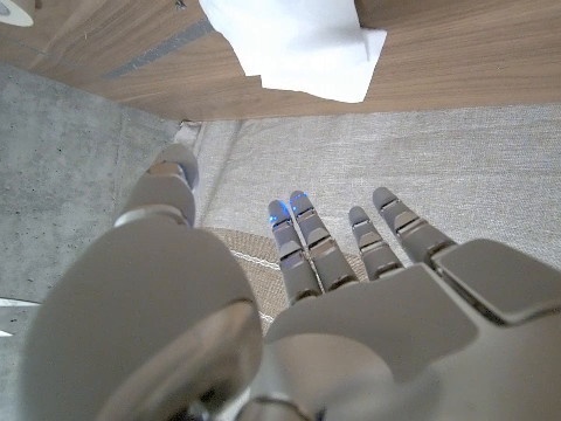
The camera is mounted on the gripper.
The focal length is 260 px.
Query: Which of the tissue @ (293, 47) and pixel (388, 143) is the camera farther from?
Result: Pixel (388, 143).
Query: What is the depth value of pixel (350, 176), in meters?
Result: 0.454 m.
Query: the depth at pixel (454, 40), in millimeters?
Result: 217 mm.
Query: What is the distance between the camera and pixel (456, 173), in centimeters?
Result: 33.2 cm.
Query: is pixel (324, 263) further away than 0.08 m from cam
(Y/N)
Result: Y.
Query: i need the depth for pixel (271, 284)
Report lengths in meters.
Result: 0.574 m.
